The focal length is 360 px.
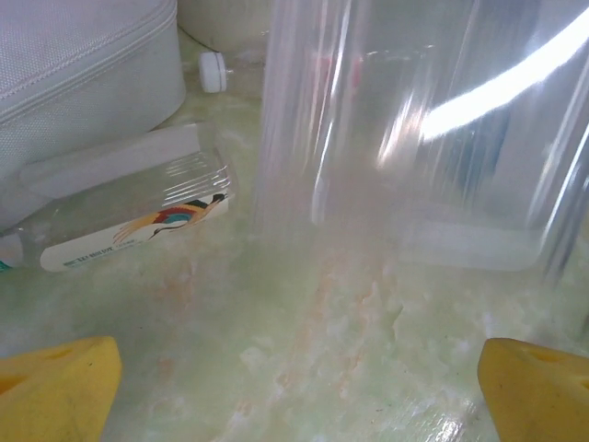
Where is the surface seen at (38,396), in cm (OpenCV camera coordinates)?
(-4.8, 3.3, 6.7)

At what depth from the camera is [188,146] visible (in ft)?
0.966

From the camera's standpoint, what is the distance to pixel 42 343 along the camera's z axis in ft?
0.739

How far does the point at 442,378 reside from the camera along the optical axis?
10.11 inches

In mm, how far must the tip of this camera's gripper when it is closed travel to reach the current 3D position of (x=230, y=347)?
164

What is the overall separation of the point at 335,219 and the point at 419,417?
155 mm

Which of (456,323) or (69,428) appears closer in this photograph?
(69,428)

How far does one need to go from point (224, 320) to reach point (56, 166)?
0.156m

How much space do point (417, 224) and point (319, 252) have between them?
9.3 cm

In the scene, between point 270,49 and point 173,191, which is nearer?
point 173,191

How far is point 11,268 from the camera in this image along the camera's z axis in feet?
0.785

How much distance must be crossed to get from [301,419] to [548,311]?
22.2 centimetres

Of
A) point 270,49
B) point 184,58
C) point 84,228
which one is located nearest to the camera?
point 84,228

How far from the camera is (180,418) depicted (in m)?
0.220

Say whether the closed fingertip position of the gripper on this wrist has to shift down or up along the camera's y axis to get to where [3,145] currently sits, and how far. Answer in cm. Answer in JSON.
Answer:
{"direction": "up", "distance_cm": 7.4}

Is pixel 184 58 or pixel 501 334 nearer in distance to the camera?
pixel 501 334

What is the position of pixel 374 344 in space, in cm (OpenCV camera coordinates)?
(5.7, 8.9, 26.0)

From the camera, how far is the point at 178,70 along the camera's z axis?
11.48 inches

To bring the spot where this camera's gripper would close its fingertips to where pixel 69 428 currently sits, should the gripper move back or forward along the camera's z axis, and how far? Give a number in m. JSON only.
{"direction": "back", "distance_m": 0.020}

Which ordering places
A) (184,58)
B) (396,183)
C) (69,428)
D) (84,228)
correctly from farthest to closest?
(184,58) → (396,183) → (84,228) → (69,428)

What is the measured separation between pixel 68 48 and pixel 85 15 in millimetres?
31

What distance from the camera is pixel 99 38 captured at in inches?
8.78

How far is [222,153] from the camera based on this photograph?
0.307 m

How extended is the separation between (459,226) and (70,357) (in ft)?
1.020

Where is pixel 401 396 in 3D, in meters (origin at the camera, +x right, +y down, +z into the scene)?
(0.074, 0.121, 0.247)

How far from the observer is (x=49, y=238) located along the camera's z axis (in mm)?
254

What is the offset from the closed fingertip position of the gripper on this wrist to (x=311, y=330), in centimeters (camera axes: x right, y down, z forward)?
(1.1, 4.8, 16.2)
